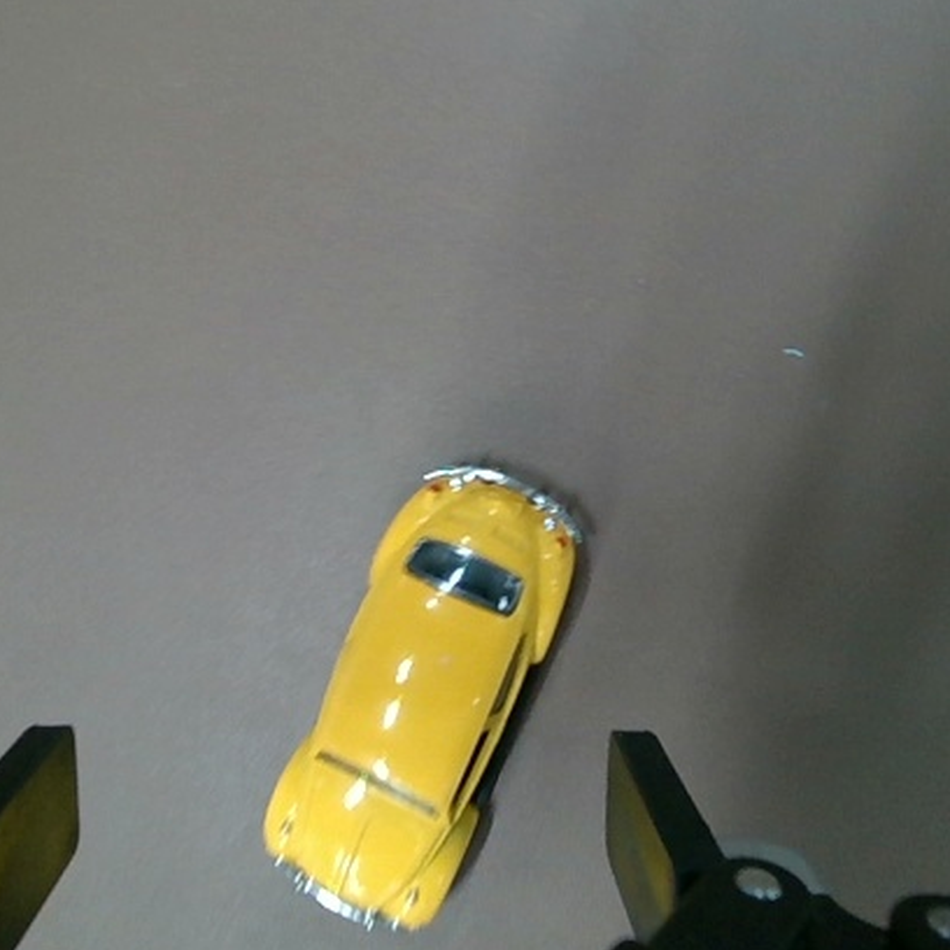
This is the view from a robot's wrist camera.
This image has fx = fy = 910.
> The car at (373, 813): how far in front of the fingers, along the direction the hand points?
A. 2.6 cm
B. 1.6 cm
A.
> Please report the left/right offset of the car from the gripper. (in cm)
Right by 0.4 cm.
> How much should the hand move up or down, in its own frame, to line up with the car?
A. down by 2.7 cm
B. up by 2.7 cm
A.
